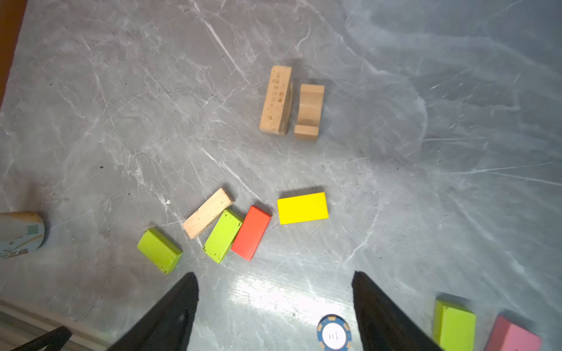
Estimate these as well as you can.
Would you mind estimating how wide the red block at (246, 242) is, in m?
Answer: 0.030 metres
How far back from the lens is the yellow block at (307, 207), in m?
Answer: 0.245 metres
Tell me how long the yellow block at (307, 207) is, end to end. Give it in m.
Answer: 0.060 metres
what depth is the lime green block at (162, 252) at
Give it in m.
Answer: 0.275 metres
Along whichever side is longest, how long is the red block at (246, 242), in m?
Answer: 0.061 metres
